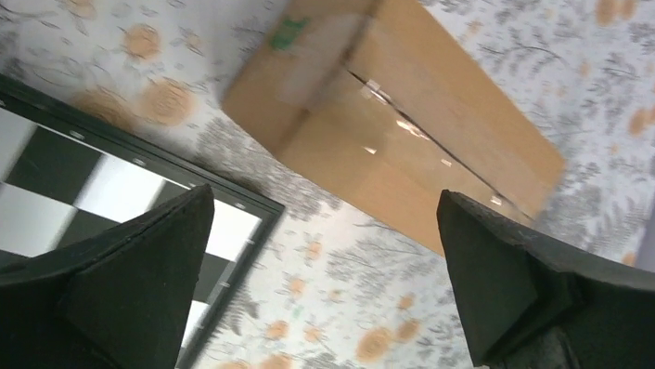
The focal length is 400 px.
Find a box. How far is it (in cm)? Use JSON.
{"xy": [360, 95], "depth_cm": 16.9}
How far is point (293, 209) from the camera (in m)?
0.317
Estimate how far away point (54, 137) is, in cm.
21.3
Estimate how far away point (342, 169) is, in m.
0.181
